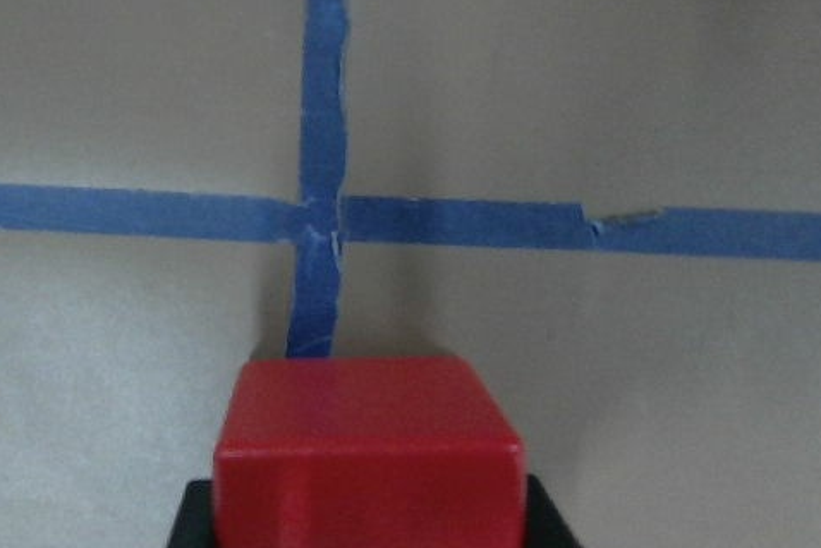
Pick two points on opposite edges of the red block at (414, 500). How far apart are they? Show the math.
Physical size ≈ 5.1 cm
Opposite edges: (215, 500), (524, 500)
Size in pixels = 524 - 215 = 309 px
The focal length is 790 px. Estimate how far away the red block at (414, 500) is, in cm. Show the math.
Depth = focal length * physical size / size in pixels = 790 * 5.1 / 309 = 13.0 cm
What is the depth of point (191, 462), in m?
0.179
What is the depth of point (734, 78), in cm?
16.0
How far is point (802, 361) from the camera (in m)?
0.166
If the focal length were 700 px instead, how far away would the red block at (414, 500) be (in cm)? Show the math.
Depth = focal length * physical size / size in pixels = 700 * 5.1 / 309 = 11.6 cm
